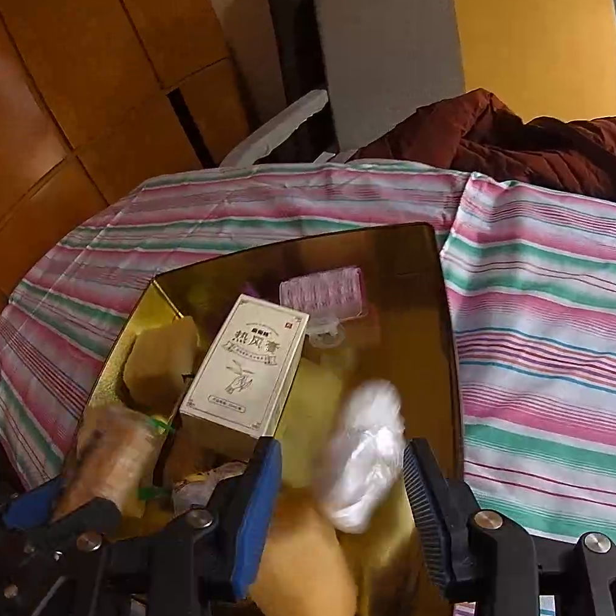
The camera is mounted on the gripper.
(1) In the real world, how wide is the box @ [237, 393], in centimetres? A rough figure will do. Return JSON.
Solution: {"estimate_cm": 6}
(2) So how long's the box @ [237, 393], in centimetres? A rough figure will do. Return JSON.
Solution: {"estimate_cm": 10}
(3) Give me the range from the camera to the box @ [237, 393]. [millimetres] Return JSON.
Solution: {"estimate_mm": 213}
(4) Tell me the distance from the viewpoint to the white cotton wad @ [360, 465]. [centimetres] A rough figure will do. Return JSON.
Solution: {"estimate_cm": 17}
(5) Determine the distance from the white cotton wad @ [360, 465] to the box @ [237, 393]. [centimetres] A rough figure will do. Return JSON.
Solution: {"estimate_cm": 9}
